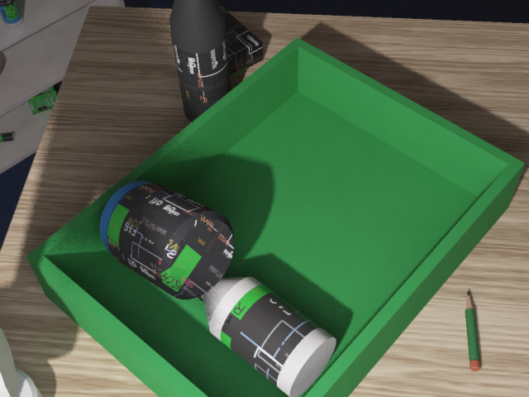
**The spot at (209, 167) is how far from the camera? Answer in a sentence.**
Measured from the camera, the spot at (209, 167) is 88.4 cm away.

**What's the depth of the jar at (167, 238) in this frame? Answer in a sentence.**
In this image, the depth of the jar at (167, 238) is roughly 66.6 cm.

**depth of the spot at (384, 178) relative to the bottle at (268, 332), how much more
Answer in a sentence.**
The spot at (384, 178) is farther from the camera than the bottle at (268, 332) by 18.4 cm.

